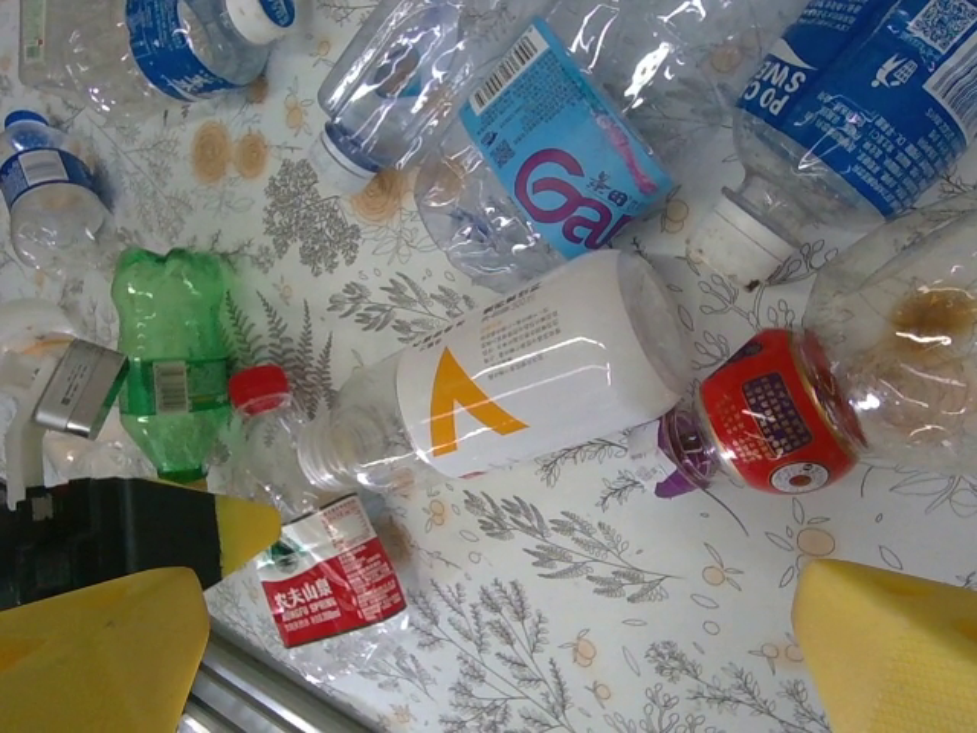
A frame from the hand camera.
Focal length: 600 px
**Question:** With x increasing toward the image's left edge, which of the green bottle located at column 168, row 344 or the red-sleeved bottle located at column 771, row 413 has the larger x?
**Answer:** the green bottle

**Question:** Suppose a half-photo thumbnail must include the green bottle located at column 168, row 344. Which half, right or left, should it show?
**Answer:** left

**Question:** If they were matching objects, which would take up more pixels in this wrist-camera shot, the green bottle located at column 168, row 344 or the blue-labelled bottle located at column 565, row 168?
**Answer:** the blue-labelled bottle

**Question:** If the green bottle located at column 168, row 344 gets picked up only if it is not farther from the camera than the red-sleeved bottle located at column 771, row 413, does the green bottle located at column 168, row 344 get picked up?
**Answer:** no

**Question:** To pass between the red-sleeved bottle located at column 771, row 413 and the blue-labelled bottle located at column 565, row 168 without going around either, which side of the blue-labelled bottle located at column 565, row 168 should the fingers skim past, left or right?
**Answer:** right

